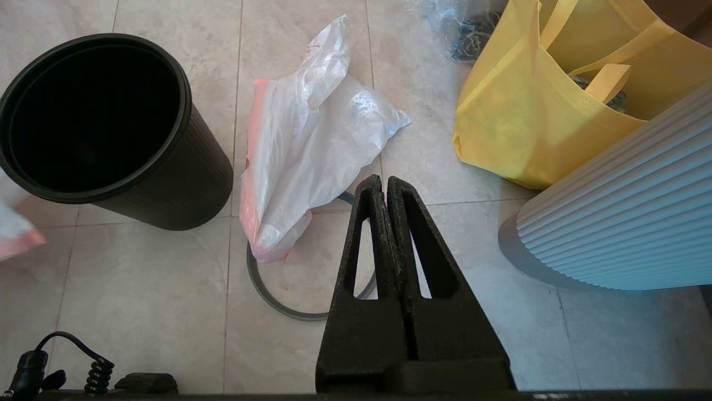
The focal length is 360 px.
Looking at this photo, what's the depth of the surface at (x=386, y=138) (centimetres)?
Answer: 68.3 centimetres
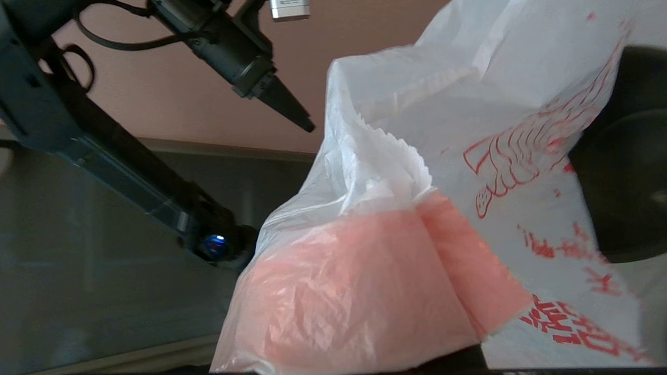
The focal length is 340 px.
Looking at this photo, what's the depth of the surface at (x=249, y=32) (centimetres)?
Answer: 38.4 centimetres
